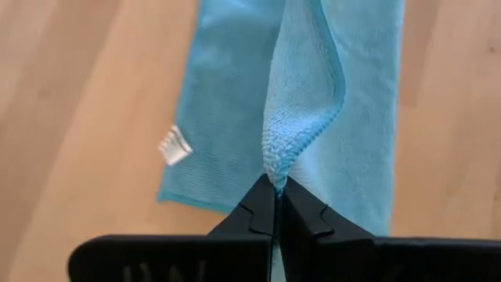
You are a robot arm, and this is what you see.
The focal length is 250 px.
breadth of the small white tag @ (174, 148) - 2.0 cm
